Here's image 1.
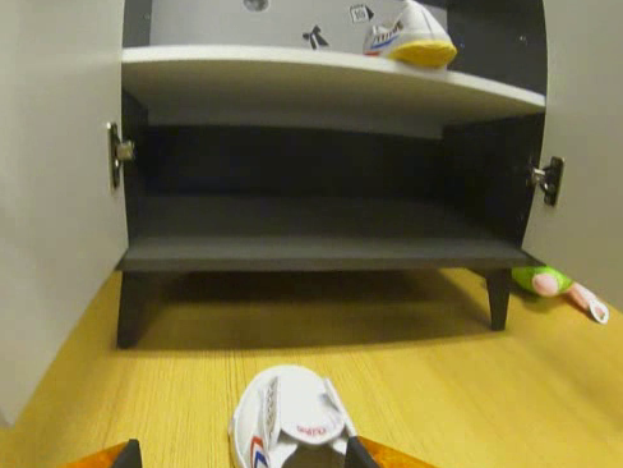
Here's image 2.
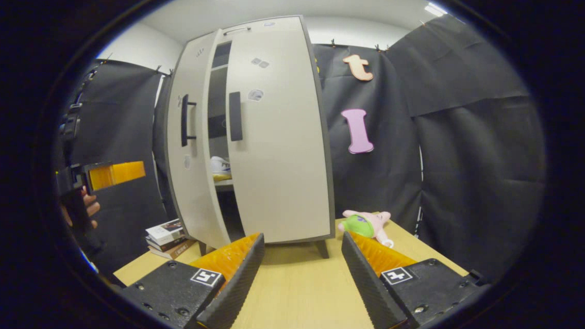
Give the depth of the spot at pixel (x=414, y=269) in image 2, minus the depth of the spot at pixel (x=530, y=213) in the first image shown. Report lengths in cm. -43.2cm
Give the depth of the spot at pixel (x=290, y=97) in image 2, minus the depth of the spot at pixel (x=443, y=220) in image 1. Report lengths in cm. -19.3cm
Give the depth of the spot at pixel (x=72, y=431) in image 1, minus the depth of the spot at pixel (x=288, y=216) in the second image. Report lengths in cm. -13.4cm
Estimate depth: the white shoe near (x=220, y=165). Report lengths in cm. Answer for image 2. 45.1cm
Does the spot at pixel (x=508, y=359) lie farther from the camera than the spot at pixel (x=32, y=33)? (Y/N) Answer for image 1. Y
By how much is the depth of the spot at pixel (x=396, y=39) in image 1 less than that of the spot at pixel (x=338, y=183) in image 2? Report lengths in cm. 51.5cm
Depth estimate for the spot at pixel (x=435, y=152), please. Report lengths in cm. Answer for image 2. 72.5cm
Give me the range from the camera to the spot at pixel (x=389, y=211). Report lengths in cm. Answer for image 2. 91.5cm
